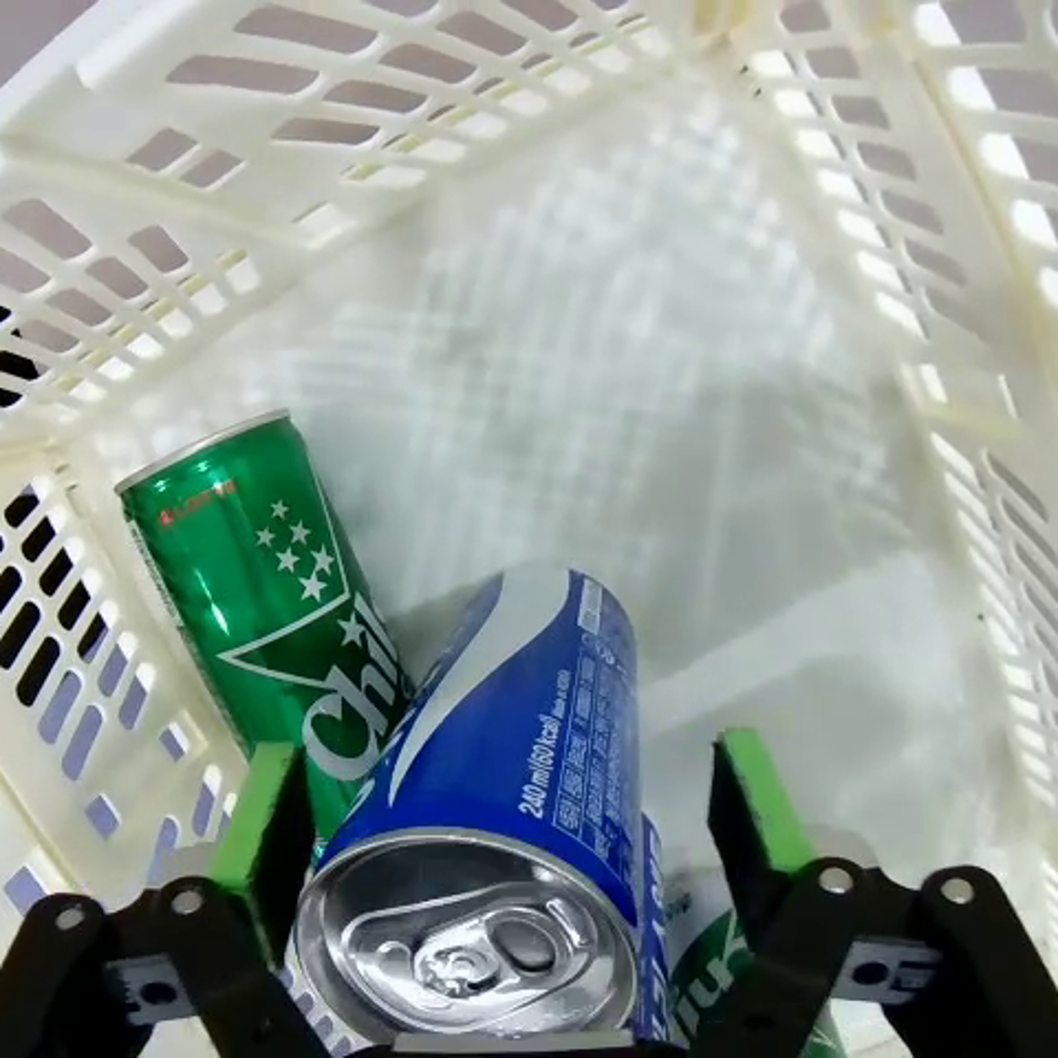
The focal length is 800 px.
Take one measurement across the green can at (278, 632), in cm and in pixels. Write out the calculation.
True span: about 4.8 cm
Edge pixels: (200, 667), (369, 592)
Apparent span = sqrt((369 - 200)^2 + (667 - 592)^2) = 185 px
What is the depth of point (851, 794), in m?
0.235
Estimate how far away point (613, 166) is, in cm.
19.5
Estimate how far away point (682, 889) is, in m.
0.241
